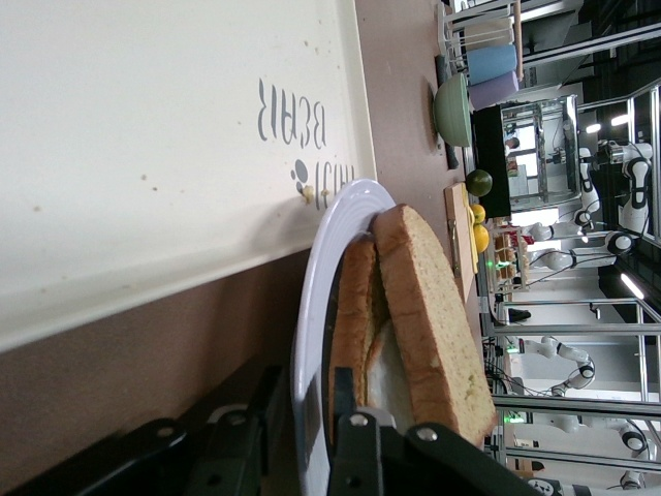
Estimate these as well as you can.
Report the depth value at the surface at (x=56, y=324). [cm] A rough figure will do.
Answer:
Maybe 10 cm.
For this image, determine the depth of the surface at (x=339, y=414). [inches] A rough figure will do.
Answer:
Somewhere near 5 in.
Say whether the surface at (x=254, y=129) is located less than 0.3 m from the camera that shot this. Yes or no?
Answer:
yes
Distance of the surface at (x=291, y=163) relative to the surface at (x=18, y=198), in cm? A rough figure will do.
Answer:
It's about 14 cm.
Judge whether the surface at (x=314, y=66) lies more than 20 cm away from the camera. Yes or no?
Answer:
yes
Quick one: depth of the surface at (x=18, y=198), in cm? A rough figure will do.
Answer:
9 cm from the camera.
